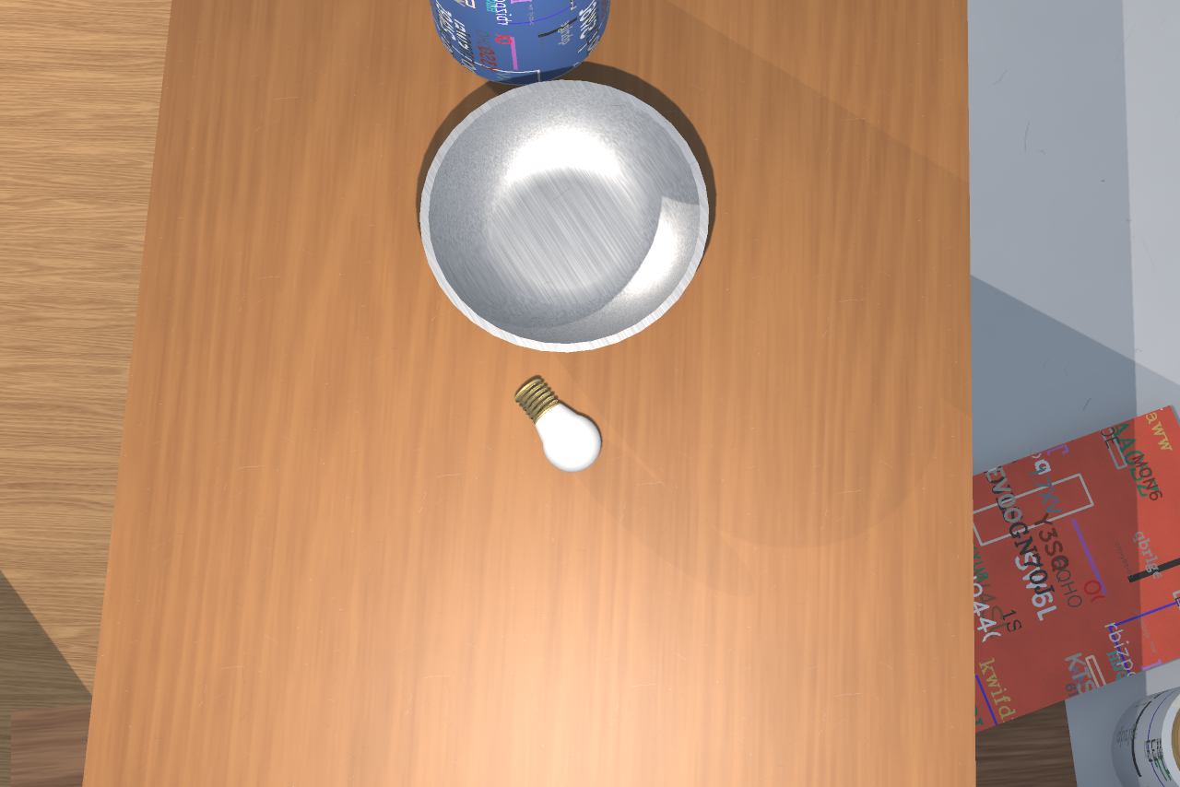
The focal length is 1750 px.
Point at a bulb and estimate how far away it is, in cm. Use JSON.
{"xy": [560, 428], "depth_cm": 59.5}
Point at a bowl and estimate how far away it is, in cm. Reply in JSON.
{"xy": [564, 216], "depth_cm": 63.0}
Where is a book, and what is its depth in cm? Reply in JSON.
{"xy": [1076, 567], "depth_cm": 99.2}
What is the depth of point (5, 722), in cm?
161.8
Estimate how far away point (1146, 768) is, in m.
0.914
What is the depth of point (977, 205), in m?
1.059
